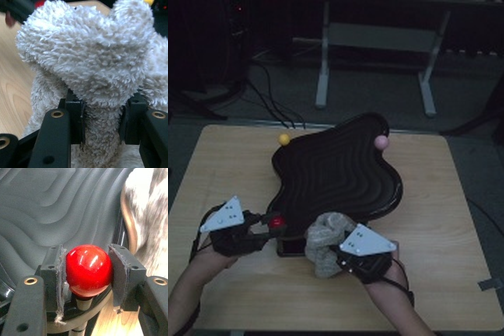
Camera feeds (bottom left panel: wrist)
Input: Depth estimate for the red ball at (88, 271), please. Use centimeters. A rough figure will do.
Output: 9cm
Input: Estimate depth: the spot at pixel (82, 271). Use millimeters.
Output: 91mm
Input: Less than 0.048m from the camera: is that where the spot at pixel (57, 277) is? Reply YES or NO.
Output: NO
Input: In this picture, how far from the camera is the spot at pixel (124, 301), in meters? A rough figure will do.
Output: 0.08m
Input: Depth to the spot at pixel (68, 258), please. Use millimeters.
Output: 100mm
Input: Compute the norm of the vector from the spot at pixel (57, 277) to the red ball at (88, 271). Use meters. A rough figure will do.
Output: 0.02m
